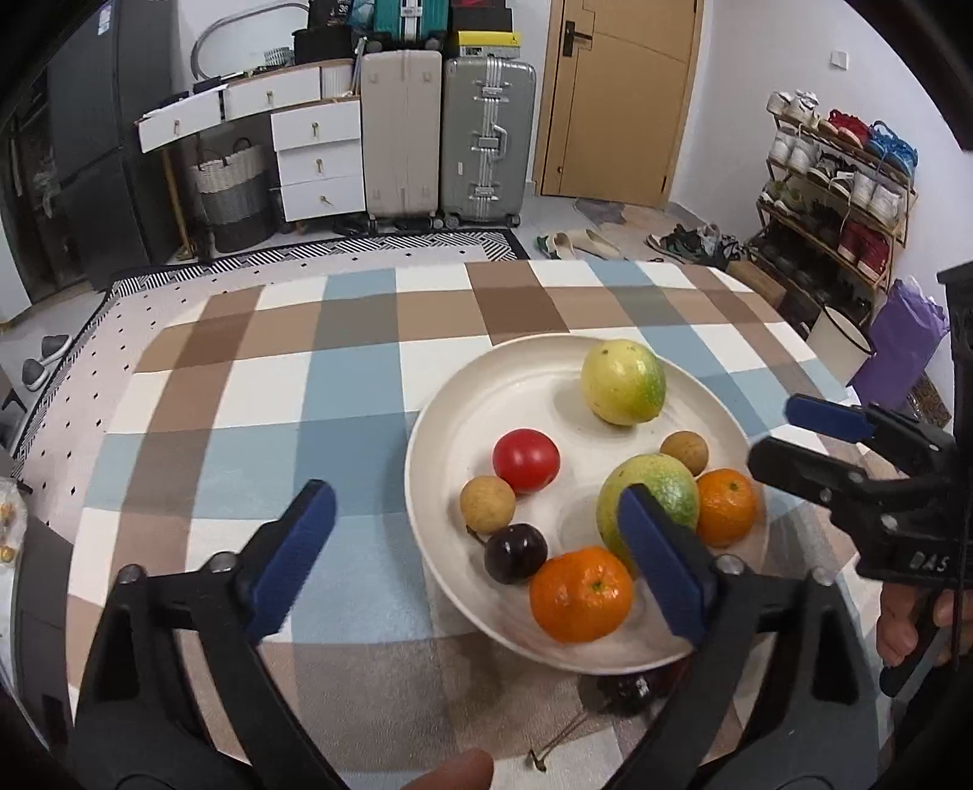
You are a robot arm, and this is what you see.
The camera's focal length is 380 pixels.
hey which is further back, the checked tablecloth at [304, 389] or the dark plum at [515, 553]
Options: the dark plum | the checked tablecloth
the checked tablecloth
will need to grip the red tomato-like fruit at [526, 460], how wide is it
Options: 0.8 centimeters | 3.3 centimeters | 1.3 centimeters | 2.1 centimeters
3.3 centimeters
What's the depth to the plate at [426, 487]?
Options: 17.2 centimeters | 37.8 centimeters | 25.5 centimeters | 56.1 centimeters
17.2 centimeters
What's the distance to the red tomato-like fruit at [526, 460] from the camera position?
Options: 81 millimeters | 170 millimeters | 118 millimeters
170 millimeters
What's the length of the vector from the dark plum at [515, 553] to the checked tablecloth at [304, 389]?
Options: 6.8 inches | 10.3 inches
6.8 inches
